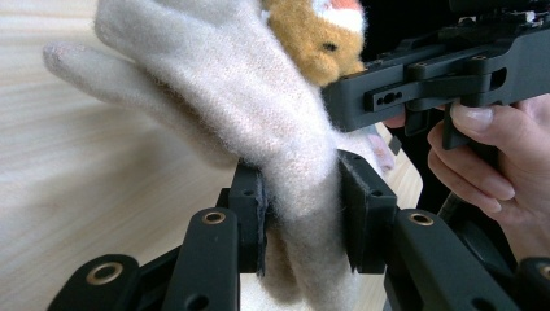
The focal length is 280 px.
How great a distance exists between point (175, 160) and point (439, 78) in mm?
179

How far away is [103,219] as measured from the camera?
168 mm

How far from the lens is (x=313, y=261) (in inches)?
3.52

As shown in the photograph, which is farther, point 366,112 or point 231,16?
point 366,112

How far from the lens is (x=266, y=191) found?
0.294 ft

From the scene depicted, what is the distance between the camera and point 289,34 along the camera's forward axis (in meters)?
0.094

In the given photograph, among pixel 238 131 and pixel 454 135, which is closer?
pixel 238 131

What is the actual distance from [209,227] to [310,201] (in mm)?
35

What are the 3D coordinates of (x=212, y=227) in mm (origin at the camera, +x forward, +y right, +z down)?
(65, -14, 16)

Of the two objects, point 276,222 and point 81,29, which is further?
point 81,29

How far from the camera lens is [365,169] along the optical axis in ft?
0.287

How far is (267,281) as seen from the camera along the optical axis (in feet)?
0.316

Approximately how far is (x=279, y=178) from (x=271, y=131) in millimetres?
15

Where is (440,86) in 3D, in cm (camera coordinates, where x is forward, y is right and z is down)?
(12.2, 7.2, -3.0)

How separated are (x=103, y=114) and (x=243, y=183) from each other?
165 mm

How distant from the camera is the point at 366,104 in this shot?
12.5 cm

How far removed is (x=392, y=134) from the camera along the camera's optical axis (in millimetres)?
491
